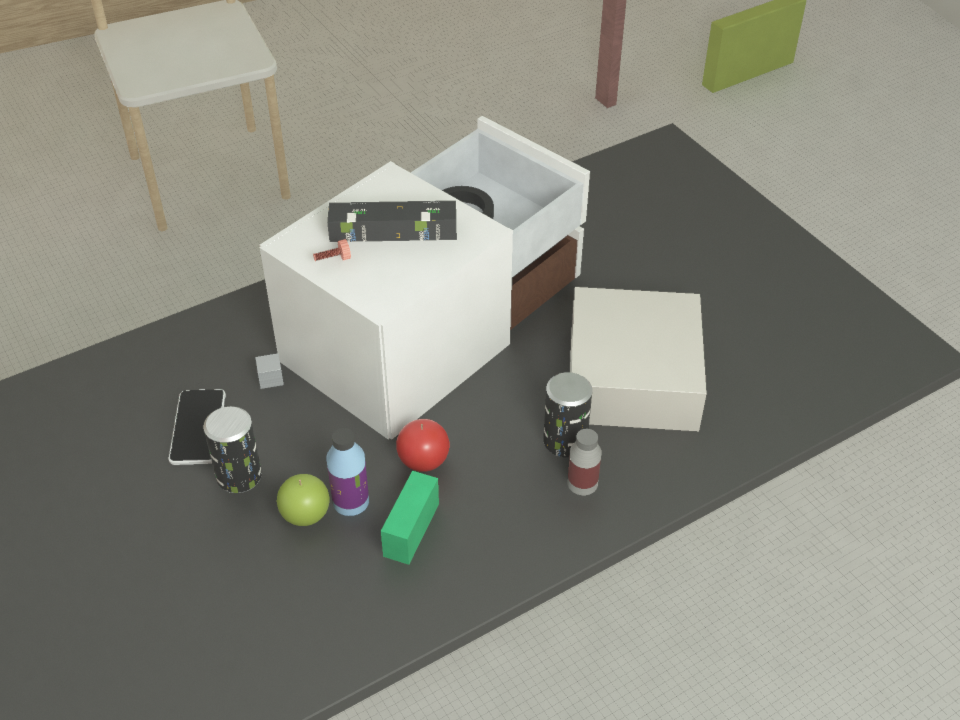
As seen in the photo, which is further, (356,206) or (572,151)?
(572,151)

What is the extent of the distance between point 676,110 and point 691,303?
2.252 metres

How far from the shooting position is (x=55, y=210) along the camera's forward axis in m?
3.641

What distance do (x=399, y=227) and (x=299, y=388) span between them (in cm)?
32.1

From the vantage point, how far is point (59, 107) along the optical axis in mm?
4018

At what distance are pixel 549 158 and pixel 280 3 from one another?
2.866 m

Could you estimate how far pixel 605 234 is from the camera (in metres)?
2.157

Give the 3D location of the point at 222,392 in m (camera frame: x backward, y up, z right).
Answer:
(-1.878, -0.051, -0.400)

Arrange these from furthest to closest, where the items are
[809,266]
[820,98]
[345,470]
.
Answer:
[820,98] → [809,266] → [345,470]

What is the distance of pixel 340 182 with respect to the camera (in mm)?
3738

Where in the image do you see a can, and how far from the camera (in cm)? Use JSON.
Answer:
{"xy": [566, 411], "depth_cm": 172.0}

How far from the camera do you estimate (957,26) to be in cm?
437.4

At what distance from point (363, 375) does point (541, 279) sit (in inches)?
14.74

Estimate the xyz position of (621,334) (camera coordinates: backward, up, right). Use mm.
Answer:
(-1858, 39, 218)

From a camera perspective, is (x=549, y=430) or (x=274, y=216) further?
(x=274, y=216)

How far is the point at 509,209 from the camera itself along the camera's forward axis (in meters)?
2.005

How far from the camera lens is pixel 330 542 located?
1.691m

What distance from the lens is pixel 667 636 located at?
8.609 feet
